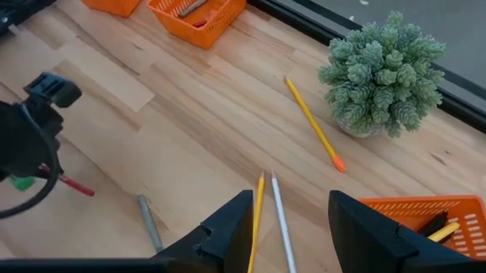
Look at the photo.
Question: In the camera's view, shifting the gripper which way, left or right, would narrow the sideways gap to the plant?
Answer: right

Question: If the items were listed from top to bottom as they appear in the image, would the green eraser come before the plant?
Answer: no

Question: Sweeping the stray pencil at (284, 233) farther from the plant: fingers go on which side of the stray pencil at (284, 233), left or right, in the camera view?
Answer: right

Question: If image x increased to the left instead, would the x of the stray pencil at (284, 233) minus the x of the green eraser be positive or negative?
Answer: negative

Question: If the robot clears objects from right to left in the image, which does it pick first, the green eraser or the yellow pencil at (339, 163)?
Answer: the yellow pencil

